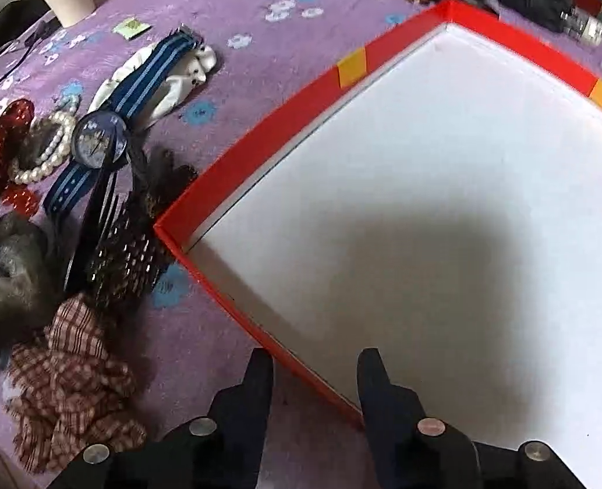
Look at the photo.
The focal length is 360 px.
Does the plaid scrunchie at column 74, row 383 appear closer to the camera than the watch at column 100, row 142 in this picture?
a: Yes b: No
a: Yes
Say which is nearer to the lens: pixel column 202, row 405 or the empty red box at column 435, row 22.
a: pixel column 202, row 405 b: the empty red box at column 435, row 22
a: pixel column 202, row 405
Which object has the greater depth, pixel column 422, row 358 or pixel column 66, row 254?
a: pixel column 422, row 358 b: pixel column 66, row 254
b: pixel column 66, row 254
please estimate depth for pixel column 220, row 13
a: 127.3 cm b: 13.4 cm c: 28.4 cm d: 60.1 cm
c: 28.4 cm
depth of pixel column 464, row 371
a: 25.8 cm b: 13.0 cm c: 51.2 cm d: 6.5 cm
b: 13.0 cm
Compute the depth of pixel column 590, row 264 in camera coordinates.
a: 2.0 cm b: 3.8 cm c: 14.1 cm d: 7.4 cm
c: 14.1 cm
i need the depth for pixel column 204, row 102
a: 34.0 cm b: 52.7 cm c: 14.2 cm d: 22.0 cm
d: 22.0 cm
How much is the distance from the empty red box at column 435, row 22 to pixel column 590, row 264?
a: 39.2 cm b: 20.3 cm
b: 20.3 cm
